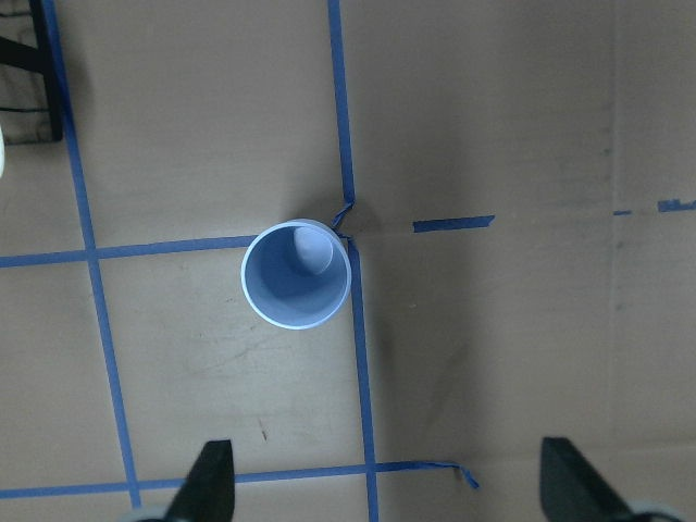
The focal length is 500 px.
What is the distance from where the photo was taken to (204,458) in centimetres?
13.1

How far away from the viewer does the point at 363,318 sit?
1.564 feet

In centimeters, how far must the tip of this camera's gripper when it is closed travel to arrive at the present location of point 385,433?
35.7

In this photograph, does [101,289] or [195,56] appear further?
[101,289]

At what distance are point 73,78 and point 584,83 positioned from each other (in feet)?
1.454

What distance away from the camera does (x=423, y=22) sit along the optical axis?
427 mm

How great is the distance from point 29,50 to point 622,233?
530 mm

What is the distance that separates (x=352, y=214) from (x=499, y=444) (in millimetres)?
271

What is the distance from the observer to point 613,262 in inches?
18.33

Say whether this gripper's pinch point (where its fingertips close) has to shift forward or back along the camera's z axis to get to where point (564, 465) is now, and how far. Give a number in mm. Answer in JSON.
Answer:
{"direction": "back", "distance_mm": 32}

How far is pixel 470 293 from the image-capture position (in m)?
0.471

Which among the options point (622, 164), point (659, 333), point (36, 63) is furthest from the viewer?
point (659, 333)

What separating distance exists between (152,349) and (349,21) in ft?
1.144

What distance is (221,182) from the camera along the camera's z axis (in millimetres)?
452

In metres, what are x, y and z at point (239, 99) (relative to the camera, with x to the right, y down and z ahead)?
(-0.098, -0.140, 0.438)

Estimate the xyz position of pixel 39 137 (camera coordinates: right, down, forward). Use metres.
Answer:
(-0.275, -0.108, 0.441)

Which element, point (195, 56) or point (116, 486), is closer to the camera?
point (195, 56)

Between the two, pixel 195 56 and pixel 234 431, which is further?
pixel 234 431

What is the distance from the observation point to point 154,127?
1.451ft

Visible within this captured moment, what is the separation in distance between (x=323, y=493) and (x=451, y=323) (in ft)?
0.716

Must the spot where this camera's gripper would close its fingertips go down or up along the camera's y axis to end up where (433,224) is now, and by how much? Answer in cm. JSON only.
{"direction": "up", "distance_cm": 9.1}

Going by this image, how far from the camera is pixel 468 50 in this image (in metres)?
0.431

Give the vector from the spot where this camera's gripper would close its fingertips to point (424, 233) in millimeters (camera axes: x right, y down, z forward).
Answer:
(54, -83, 300)

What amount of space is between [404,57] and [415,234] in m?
0.154

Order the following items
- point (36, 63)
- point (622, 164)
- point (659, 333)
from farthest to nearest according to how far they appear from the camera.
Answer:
point (659, 333), point (622, 164), point (36, 63)

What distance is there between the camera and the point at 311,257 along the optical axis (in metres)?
0.463

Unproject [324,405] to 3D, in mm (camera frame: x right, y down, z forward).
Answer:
(-28, 142, 493)
